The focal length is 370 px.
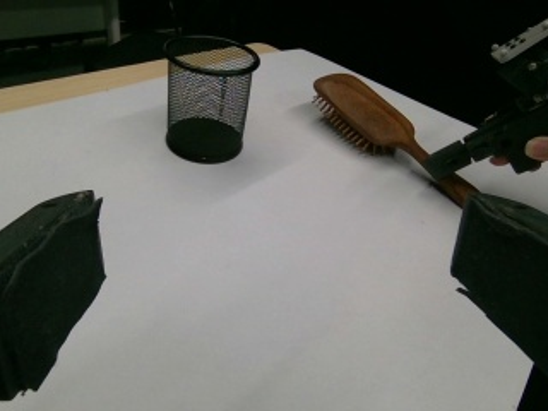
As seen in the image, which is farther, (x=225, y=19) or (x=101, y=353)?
(x=225, y=19)

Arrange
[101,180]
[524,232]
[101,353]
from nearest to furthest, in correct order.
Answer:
[524,232], [101,353], [101,180]

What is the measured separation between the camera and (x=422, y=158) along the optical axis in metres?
0.420

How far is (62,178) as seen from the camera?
1.053 feet

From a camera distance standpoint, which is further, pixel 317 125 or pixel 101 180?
pixel 317 125

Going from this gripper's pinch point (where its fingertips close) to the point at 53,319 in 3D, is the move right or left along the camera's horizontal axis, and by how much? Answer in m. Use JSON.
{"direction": "left", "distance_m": 0.047}

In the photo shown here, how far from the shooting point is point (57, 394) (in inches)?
7.69

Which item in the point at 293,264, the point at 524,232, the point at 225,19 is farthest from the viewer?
the point at 225,19

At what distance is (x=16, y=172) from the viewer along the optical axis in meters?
0.316

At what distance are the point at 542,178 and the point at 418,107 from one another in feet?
0.638

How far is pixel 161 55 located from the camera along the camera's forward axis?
108.3cm

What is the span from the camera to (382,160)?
17.62 inches

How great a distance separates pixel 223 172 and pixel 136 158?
0.288 feet

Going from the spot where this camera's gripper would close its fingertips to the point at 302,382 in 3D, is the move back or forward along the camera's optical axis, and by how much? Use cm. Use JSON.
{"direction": "forward", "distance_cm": 11.7}

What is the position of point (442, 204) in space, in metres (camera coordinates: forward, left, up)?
(0.402, -0.177, 0.001)

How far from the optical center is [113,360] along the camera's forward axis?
0.706 ft

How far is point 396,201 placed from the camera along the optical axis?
1.284 feet

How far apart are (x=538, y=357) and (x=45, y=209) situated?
103mm

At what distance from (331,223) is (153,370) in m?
0.197

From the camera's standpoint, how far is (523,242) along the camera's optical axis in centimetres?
7.6

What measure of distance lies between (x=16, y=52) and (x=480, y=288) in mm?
2313

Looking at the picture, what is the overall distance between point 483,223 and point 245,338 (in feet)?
0.626

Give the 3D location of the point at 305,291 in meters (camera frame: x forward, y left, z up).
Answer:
(0.281, -0.023, -0.065)

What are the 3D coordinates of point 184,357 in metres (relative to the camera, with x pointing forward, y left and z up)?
(0.226, 0.056, -0.093)

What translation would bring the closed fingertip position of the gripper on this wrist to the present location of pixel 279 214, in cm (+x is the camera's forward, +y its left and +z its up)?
(22.8, -0.1, -0.7)

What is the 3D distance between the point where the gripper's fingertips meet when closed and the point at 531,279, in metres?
0.061
